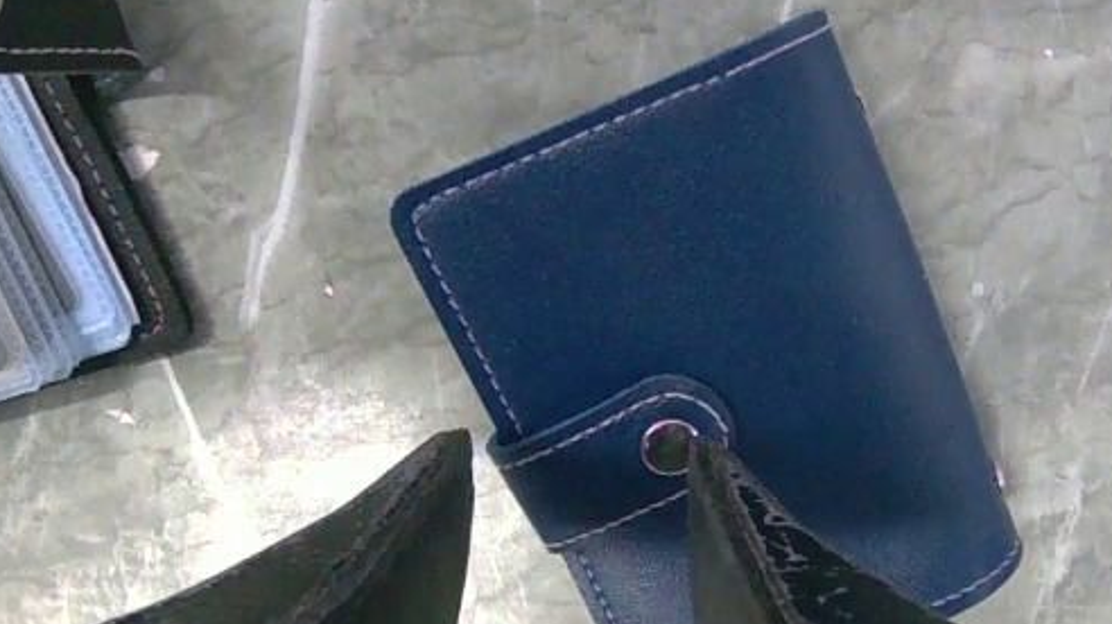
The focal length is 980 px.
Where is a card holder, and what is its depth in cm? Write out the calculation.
Position in the image: (665, 261)
Edges: (503, 474), (929, 293)
Size in pixels = √((929 − 503)² + (474 − 293)²) = 463 px
Real size ≈ 7.6 cm
Distance from the camera = focal length × real size / size in pixels = 980 × 7.6 / 463 = 16.1 cm
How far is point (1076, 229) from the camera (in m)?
0.176
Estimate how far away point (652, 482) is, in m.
0.159
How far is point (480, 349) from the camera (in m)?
0.154
